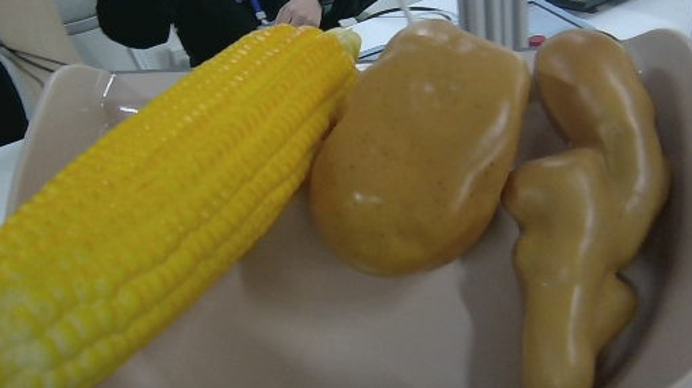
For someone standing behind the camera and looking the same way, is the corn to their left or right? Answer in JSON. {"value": "left"}
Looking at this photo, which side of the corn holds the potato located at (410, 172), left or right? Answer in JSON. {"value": "right"}
